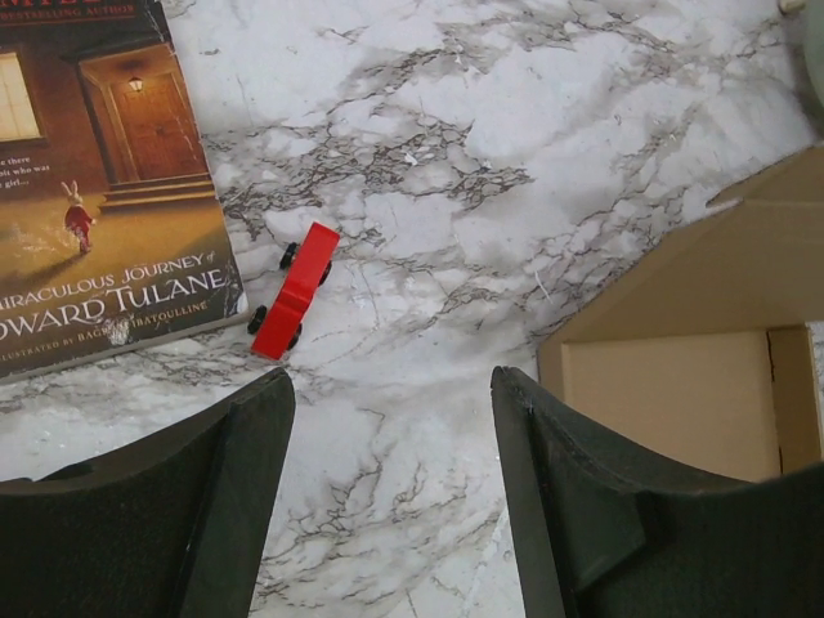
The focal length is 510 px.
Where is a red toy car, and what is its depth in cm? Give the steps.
Location: (278, 327)
Edge pixels: (261, 355), (325, 227)
Size in the image = sqrt((325 - 261)^2 + (355 - 227)^2) = 143 px
Physical size ≈ 7.1 cm
Distance = focal length * physical size / size in the image = 510 * 7.1 / 143 = 25.3 cm
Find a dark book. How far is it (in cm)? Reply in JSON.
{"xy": [119, 263], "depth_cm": 23.1}
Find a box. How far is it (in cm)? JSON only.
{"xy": [688, 357], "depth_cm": 36.2}
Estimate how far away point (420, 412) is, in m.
0.30
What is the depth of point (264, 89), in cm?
28.9
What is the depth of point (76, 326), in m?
0.22
